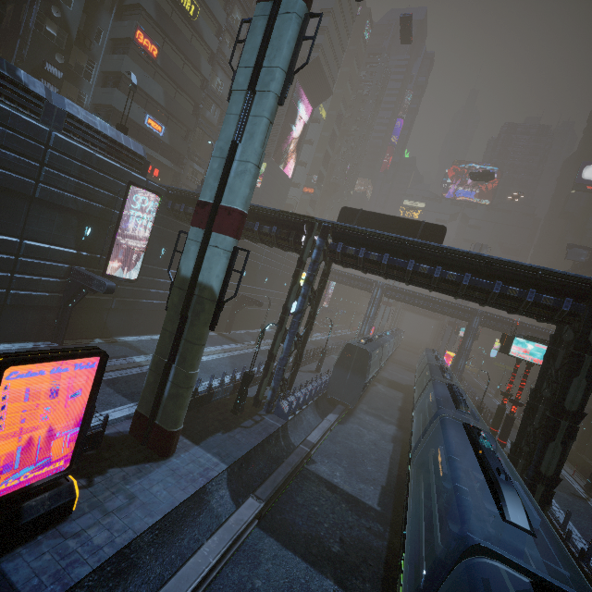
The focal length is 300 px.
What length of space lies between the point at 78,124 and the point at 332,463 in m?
24.3

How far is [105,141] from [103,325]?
487 inches

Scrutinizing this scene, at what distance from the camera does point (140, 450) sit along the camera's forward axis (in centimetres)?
1180

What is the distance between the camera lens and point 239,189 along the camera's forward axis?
11164 mm

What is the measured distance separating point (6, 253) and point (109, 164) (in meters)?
7.60

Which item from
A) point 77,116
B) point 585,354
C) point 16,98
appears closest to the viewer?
point 585,354

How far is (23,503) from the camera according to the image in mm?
7355

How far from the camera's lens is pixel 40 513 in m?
7.51

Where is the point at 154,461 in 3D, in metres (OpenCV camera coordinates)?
(-5.49, 6.39, 11.45)

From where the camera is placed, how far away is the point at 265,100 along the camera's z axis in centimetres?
1108

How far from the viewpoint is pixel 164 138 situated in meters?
31.5

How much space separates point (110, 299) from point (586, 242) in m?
108

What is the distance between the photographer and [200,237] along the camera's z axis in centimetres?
1171

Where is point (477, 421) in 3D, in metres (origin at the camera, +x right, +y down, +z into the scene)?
(9.32, 6.43, 15.18)

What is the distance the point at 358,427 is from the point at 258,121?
70.6ft

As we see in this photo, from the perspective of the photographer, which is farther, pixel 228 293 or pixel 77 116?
pixel 228 293

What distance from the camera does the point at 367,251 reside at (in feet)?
54.3

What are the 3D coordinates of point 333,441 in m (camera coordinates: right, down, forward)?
(2.49, 9.67, 19.64)

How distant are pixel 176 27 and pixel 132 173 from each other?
2035cm

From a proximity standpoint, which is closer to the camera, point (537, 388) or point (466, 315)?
point (537, 388)

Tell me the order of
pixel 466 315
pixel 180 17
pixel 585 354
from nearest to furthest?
pixel 585 354 → pixel 180 17 → pixel 466 315

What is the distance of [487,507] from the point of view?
8945mm

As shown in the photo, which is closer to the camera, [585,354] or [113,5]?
[585,354]
